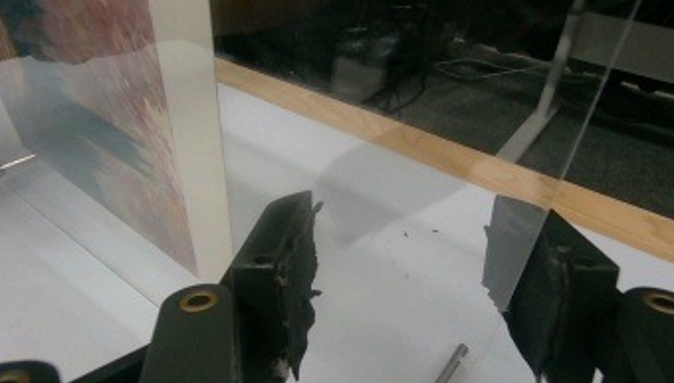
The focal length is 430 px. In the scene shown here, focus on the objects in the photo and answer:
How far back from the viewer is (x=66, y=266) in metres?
0.249

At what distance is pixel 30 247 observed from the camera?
0.261 metres

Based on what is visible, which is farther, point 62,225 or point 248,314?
point 62,225

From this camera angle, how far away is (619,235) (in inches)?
11.46

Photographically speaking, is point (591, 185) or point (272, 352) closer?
point (272, 352)

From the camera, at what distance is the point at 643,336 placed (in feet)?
0.188

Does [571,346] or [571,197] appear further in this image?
[571,197]

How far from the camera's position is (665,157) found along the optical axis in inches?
57.44

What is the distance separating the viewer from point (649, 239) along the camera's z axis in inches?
11.33

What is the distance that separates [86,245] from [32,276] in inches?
1.20

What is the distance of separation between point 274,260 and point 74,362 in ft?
0.600

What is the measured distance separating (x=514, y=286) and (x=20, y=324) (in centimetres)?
24.1

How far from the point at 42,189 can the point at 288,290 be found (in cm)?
29.6

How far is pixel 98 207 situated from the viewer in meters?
0.289

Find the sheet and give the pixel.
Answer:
(387,120)

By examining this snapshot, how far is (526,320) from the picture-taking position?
0.082 metres

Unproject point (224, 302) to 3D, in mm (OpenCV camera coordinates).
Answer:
(-18, 18, 70)

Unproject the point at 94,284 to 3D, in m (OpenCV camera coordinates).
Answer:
(-0.132, 0.051, 0.239)
